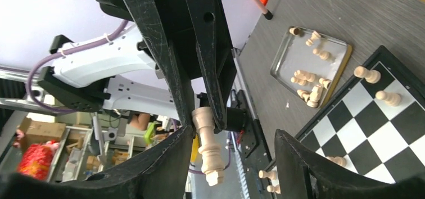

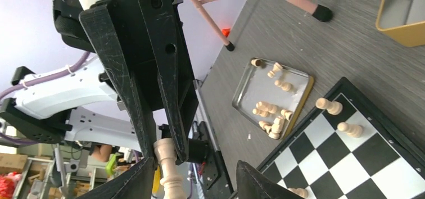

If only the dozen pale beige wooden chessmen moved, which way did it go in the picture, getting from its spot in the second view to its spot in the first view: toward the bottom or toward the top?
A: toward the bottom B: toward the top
B: toward the top
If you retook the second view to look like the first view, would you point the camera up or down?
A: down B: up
A: down
